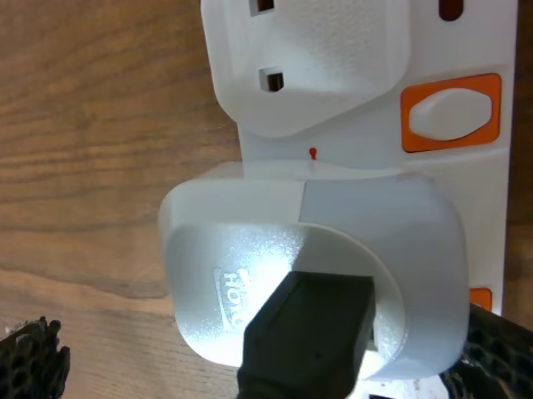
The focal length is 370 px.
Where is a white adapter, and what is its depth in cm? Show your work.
Pixel: (364, 84)
Endpoints: (170, 192), (505, 209)
Apparent size = sqrt((505 - 170)^2 + (209 - 192)^2) = 335 px
Actual size ≈ 8.1 cm
Depth = focal length * actual size / apparent size = 370 * 8.1 / 335 = 8.9 cm
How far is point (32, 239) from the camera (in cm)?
20.2
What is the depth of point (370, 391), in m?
0.113
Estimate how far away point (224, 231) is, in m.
0.078
